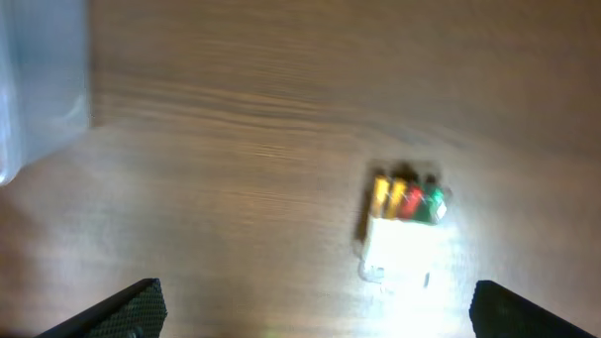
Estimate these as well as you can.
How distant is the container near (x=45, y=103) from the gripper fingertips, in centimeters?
The fingertips are 33.8 centimeters from the container near (x=45, y=103).

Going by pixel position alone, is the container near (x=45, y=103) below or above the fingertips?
The container near (x=45, y=103) appears above the fingertips in the image.

